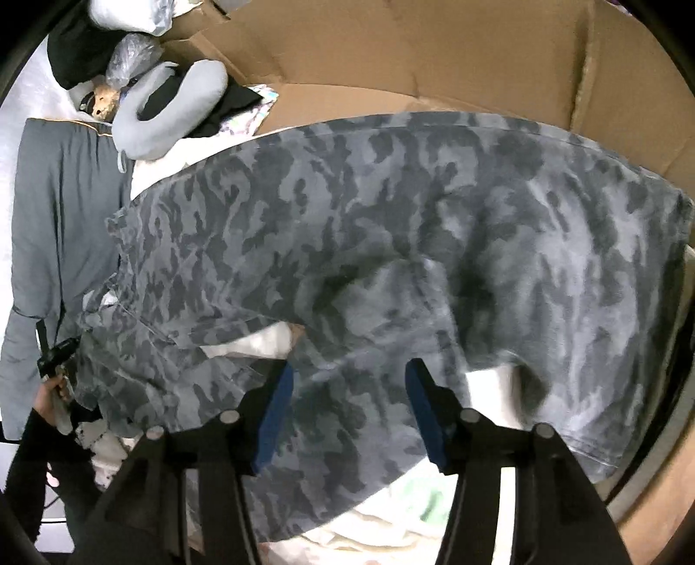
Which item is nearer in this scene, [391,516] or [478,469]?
[478,469]

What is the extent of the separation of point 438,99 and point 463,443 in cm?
30.7

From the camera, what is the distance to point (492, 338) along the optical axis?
158mm

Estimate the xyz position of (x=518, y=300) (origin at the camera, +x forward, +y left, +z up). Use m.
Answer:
(0.147, -0.109, -0.005)

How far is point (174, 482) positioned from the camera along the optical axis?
0.05 meters

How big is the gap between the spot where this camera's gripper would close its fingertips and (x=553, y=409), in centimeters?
15.6

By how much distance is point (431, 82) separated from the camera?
227mm

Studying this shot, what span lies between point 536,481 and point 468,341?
5.42 inches

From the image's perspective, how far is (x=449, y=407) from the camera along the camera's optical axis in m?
0.08

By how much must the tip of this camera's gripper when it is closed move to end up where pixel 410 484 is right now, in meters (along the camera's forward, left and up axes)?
(0.061, -0.054, -0.139)

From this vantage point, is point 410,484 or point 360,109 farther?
point 360,109

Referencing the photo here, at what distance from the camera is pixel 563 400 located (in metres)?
0.14

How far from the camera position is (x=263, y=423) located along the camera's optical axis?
0.07 meters

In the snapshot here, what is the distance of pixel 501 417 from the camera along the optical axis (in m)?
0.17

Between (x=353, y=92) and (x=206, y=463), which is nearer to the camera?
(x=206, y=463)

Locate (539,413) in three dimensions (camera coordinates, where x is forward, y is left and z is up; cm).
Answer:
(14.0, -13.6, -8.7)

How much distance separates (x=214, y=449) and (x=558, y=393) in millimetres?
207

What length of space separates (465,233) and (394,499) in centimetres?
24.2

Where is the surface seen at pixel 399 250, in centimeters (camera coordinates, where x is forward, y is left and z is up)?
(20.0, -3.8, 3.2)

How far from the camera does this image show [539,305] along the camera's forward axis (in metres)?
0.14

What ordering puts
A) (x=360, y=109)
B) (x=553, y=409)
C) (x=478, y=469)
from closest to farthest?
1. (x=478, y=469)
2. (x=553, y=409)
3. (x=360, y=109)

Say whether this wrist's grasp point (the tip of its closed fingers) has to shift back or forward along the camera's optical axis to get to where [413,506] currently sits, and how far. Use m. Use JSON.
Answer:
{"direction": "forward", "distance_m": 0.053}

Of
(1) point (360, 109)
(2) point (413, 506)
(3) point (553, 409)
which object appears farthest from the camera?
(1) point (360, 109)

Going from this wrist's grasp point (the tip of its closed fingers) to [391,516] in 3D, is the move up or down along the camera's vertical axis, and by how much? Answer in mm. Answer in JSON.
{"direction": "down", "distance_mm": 182}

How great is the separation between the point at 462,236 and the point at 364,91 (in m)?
0.25

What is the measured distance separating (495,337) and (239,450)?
160 mm

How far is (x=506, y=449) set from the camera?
0.06 m
